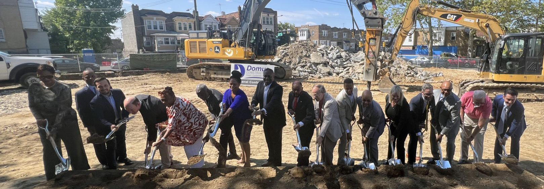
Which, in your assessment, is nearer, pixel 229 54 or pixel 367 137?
pixel 367 137

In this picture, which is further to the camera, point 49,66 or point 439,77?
point 439,77

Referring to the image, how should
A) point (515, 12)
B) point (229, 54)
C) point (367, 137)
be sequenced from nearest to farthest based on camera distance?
point (367, 137) < point (229, 54) < point (515, 12)

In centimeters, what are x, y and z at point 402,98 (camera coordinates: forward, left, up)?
(380, -181, -5)

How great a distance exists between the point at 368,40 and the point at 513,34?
456 centimetres

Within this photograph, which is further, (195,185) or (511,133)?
(511,133)

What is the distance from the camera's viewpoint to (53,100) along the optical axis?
373 cm

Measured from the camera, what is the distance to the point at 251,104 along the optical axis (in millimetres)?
4227

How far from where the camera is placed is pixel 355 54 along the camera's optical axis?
2094 cm

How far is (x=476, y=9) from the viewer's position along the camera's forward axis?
21.3 m

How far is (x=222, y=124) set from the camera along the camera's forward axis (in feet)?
14.3

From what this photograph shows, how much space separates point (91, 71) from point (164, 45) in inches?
1364

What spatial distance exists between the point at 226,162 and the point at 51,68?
118 inches

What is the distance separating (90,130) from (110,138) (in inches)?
17.9

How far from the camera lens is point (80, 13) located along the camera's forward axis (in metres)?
31.1

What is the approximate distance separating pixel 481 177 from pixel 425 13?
28.5 feet

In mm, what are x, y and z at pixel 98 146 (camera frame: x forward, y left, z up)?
(4219, 2676, -803)

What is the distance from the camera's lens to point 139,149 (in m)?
5.57

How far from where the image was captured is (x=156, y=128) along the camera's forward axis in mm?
4051

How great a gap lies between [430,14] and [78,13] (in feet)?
116

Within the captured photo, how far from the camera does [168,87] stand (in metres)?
3.49

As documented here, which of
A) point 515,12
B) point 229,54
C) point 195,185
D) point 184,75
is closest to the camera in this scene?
point 195,185

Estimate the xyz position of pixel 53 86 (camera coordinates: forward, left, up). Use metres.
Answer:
(3.74, 2.99, 0.11)
